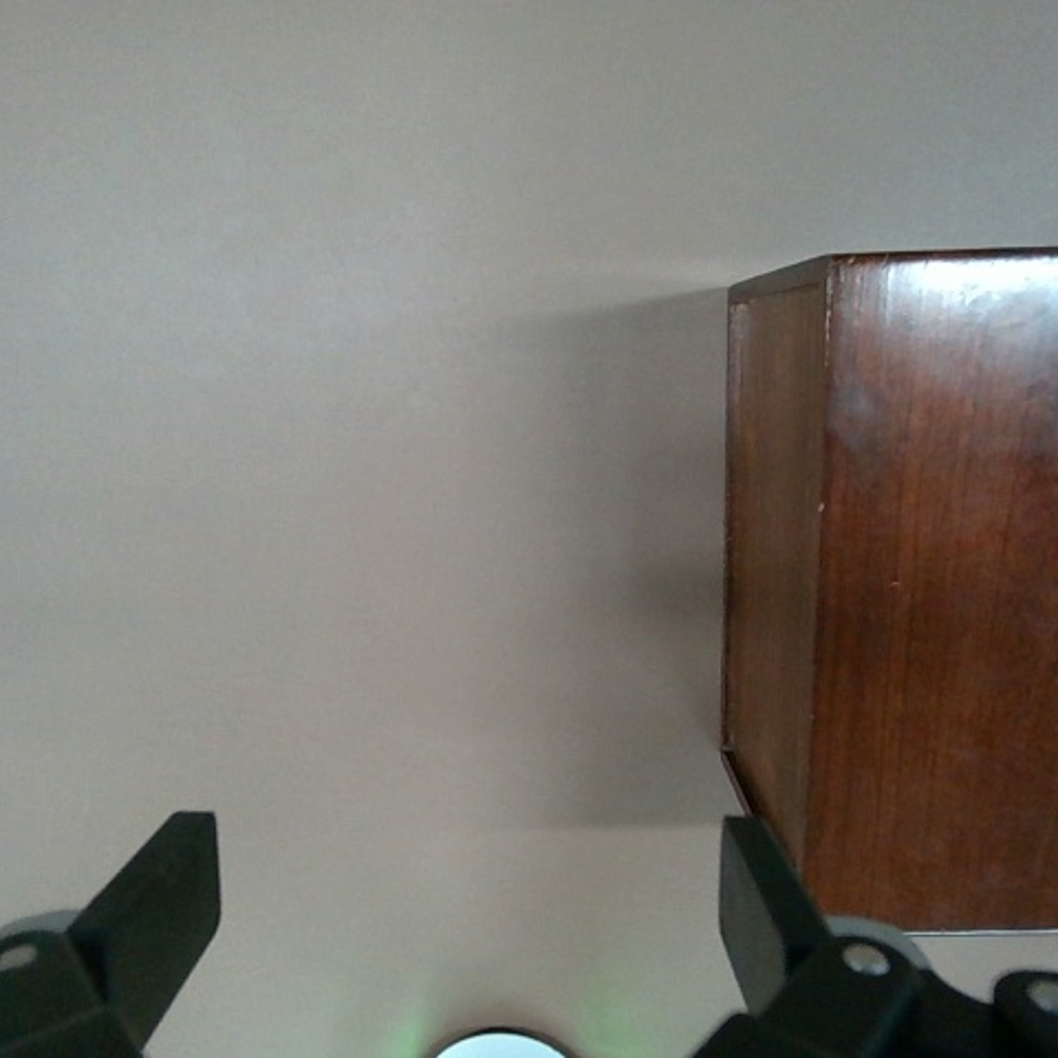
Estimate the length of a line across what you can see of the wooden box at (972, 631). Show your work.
Physical size ≈ 33.7 cm
Edges: (972, 252), (972, 926)
Size in the image = 926 - 252 = 674 px
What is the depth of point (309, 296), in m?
0.590
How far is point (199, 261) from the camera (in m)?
0.587
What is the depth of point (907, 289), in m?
0.376
